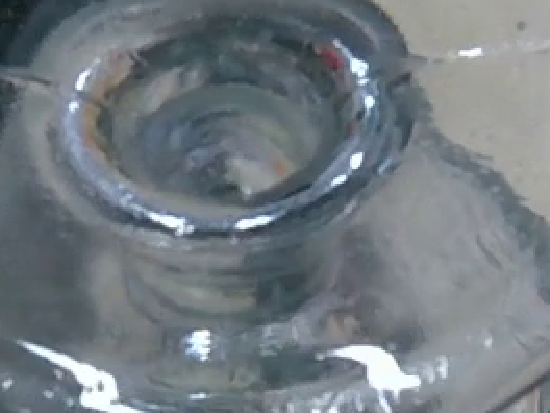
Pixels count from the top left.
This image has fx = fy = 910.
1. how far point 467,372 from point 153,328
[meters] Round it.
roughly 0.02 m
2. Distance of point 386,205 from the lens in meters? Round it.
roughly 0.07 m
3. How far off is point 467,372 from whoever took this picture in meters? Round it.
roughly 0.06 m
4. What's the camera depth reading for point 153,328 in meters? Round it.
roughly 0.06 m
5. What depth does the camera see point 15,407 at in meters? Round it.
roughly 0.06 m
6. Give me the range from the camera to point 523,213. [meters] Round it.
roughly 0.07 m
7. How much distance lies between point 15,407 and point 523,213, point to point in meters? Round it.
roughly 0.04 m
